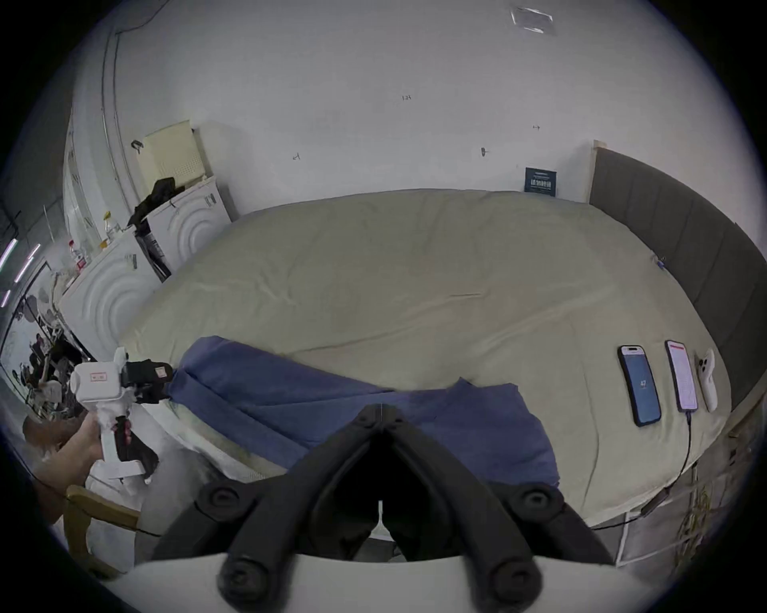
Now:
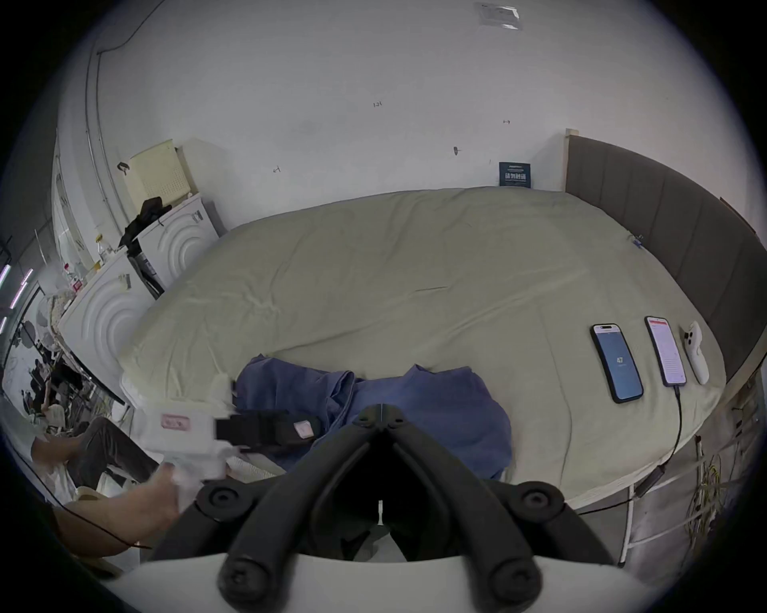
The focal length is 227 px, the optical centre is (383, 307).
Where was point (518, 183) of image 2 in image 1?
[543, 191]
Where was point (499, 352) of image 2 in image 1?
[535, 368]
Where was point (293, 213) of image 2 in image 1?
[311, 203]
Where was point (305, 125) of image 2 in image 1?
[329, 113]
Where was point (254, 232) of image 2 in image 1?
[269, 219]
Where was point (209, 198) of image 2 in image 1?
[224, 182]
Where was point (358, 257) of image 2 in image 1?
[384, 254]
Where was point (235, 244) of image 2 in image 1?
[248, 230]
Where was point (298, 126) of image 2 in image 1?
[322, 114]
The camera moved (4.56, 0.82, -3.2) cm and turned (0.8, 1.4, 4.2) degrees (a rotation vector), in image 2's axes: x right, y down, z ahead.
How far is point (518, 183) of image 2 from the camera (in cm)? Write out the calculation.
Match in image 1: (543, 191)
Lens distortion: too large to triangulate
Depth ≈ 93.5 cm
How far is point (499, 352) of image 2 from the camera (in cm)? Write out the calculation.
Match in image 1: (535, 368)
Lens distortion: too large to triangulate
Depth ≈ 31.1 cm
